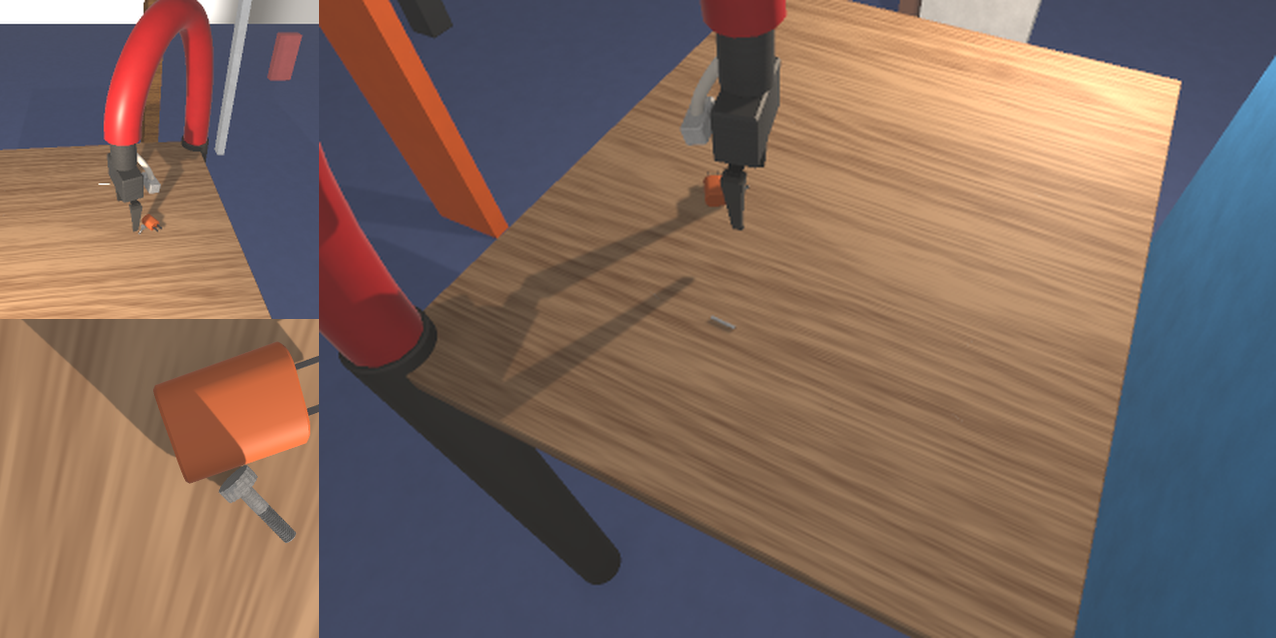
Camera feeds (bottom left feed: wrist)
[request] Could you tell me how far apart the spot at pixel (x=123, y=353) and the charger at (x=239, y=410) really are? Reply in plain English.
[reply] They're about 4.2 centimetres apart.
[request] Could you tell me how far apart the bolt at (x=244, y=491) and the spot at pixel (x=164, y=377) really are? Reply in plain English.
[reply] They're about 4.2 centimetres apart.
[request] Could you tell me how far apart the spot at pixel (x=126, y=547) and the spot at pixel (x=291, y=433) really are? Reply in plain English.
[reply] They're about 6.4 centimetres apart.
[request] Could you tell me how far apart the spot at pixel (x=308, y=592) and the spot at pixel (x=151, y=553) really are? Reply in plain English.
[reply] They're about 5.6 centimetres apart.
